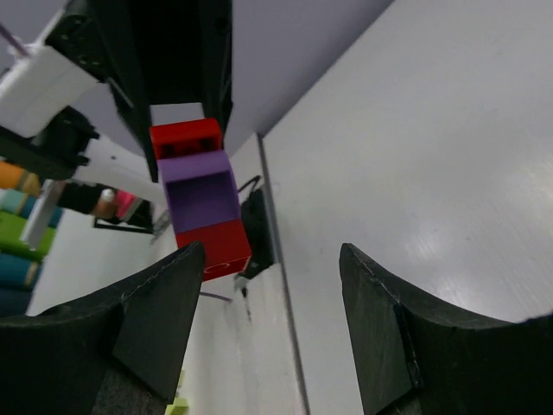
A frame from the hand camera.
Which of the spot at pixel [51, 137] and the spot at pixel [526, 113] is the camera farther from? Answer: the spot at pixel [51, 137]
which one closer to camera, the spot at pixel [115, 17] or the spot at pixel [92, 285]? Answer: the spot at pixel [115, 17]
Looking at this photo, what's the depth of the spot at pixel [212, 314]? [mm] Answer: 714 mm
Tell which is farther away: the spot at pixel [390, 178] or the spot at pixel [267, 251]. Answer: the spot at pixel [267, 251]
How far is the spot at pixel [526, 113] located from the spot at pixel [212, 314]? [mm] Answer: 634 mm
